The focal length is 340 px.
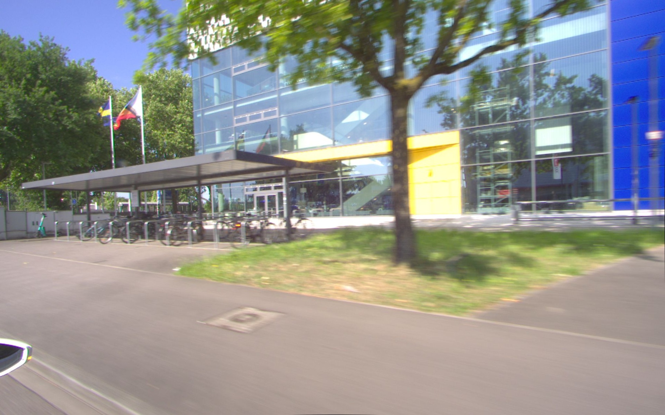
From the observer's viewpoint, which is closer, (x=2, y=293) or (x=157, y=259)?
(x=2, y=293)

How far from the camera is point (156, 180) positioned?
1417cm

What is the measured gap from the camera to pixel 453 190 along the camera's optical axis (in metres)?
21.5

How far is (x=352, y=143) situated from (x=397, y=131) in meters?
18.5

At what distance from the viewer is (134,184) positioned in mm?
15265

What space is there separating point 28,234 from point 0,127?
16.8 feet

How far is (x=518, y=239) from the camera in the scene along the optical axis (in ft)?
30.0

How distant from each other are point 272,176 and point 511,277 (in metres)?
10.6

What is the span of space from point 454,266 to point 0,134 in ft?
70.4

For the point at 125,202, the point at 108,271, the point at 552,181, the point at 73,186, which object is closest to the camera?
the point at 108,271

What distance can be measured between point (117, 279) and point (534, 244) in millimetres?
9627

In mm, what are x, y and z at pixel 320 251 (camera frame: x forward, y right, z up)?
(8757, -329, -927)

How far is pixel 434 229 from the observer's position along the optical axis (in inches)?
524

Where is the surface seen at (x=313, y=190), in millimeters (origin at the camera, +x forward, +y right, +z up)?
(46259, -2672, 3084)

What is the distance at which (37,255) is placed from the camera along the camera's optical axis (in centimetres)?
1071

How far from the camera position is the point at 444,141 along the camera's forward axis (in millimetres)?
21585

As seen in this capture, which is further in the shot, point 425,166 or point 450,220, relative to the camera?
point 425,166

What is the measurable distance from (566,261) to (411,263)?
3114mm

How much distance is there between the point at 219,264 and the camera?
23.9 feet

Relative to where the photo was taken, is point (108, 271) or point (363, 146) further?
point (363, 146)

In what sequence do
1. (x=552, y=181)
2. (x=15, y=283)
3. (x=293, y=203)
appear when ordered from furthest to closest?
(x=552, y=181) > (x=293, y=203) > (x=15, y=283)

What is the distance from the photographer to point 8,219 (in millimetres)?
16614

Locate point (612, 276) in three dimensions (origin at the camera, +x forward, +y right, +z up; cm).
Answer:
(544, 446, -97)
